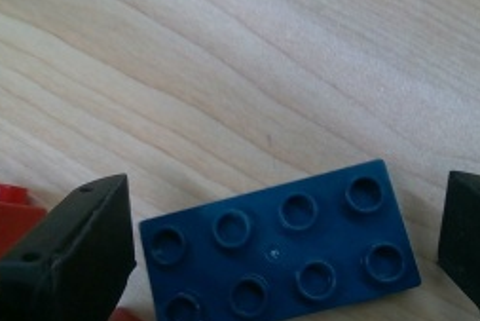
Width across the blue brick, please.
3.0 centimetres
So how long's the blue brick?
6.1 centimetres
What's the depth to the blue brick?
9.8 centimetres
